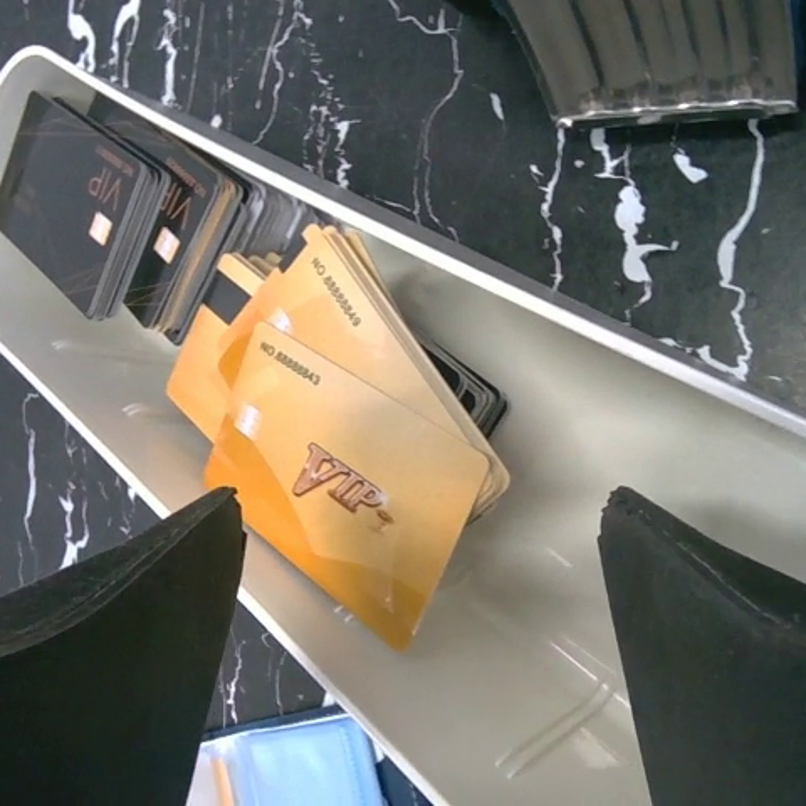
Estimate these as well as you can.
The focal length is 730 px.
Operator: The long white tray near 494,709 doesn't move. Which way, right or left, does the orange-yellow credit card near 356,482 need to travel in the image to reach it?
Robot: Right
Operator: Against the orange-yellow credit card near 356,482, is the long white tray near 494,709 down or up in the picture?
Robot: Down
